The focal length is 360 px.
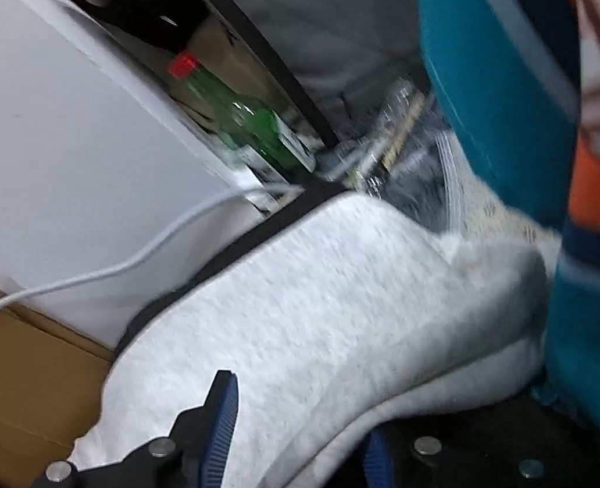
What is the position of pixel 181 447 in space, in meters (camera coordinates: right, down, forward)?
(-0.029, 0.048, 0.073)

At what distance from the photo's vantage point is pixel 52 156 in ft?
0.727

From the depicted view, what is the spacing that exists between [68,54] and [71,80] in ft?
0.066

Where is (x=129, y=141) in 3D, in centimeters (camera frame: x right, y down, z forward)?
(-12.3, -7.8, 23.4)

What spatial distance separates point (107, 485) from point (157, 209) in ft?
0.783

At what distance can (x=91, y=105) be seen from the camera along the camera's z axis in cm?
21.0

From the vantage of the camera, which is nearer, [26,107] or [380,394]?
[380,394]

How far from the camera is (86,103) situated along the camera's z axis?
0.208 m

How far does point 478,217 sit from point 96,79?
284 mm

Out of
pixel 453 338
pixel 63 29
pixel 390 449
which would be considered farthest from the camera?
pixel 63 29

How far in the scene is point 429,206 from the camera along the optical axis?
0.273 m

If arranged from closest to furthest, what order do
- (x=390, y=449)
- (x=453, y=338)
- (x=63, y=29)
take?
(x=390, y=449) < (x=453, y=338) < (x=63, y=29)

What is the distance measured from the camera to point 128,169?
24.6 cm

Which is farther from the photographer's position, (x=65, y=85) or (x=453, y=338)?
(x=65, y=85)

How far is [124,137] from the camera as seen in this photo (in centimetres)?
23.1

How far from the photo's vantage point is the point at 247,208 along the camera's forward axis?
29.3 cm

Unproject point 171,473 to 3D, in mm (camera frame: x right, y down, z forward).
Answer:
(-30, 52, 66)

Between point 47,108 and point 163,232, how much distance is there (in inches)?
5.57

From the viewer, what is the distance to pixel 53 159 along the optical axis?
0.732ft

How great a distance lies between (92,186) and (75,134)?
0.149 feet

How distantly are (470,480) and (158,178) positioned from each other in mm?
266

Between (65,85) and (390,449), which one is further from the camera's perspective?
(65,85)

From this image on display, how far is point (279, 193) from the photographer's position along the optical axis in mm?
285
